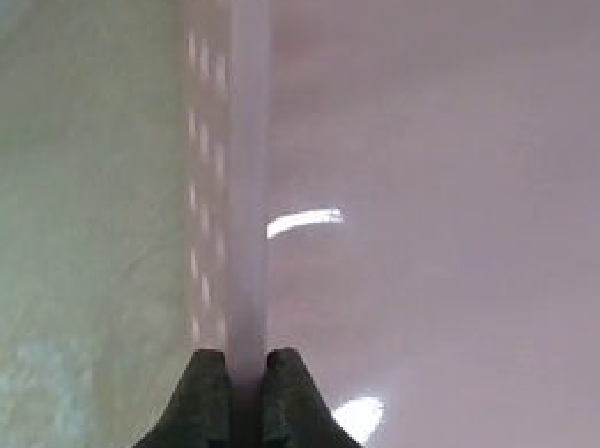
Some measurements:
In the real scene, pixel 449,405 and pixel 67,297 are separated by 108 millimeters, point to point.
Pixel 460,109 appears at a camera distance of 222 millimeters.
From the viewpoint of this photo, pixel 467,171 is 227 millimeters away.
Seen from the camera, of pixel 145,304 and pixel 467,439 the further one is pixel 467,439.
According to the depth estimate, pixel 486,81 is 222 millimeters from the camera.
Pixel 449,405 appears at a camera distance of 247 millimeters.
